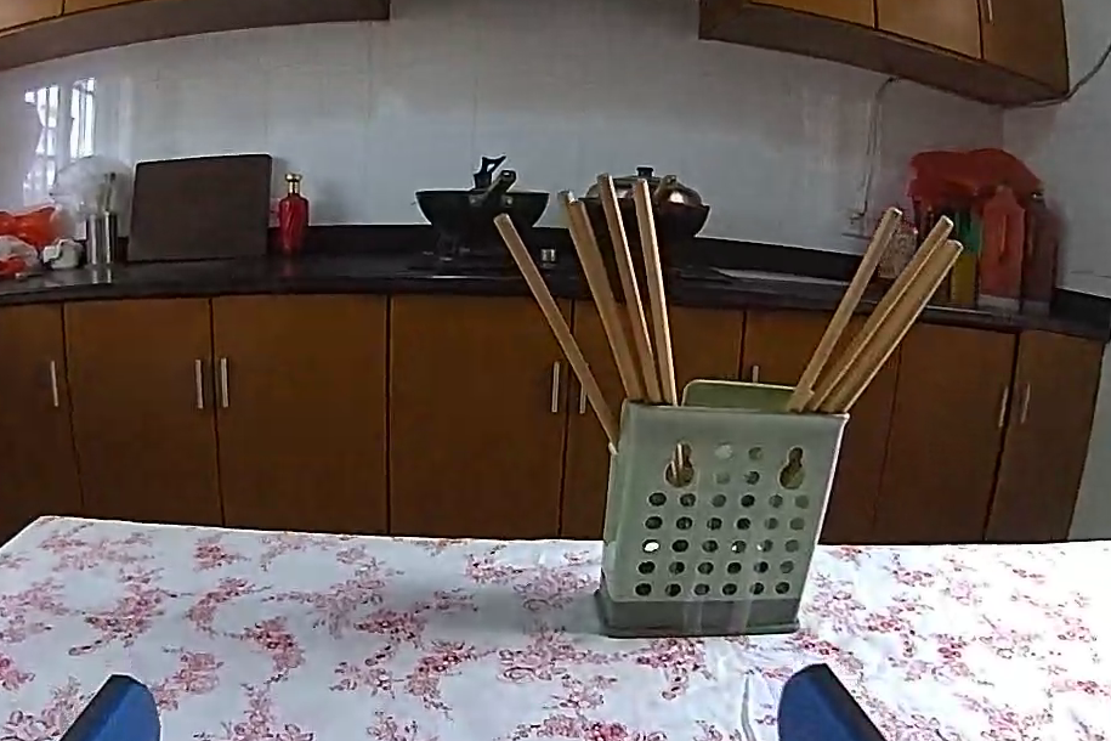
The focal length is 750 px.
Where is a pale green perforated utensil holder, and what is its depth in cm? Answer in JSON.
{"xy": [718, 487], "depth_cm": 39.5}
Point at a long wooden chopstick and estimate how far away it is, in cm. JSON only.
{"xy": [577, 213], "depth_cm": 32.2}
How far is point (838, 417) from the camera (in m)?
0.380
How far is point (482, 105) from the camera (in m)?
1.874
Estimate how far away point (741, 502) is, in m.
0.399
